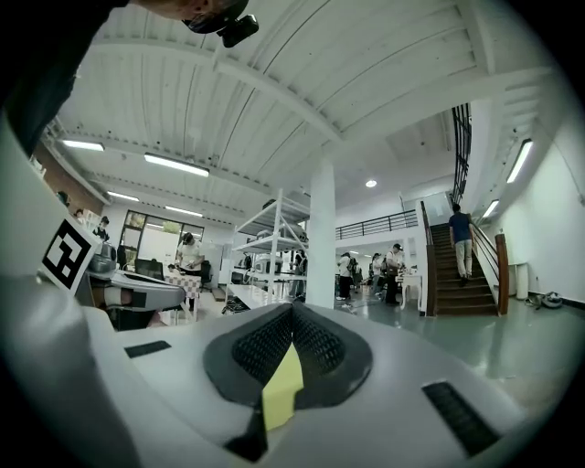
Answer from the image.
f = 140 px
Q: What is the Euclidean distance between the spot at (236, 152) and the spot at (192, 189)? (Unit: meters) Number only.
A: 2.11
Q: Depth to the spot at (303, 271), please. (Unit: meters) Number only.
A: 3.86
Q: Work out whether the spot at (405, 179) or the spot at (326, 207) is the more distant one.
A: spot at (405, 179)
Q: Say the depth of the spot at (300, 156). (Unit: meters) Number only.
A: 2.09
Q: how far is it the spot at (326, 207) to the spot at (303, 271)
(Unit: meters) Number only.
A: 2.65
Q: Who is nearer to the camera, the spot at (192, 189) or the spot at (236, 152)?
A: spot at (236, 152)
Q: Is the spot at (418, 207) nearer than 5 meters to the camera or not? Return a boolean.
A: true
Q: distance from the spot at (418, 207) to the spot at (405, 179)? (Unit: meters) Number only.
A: 3.99
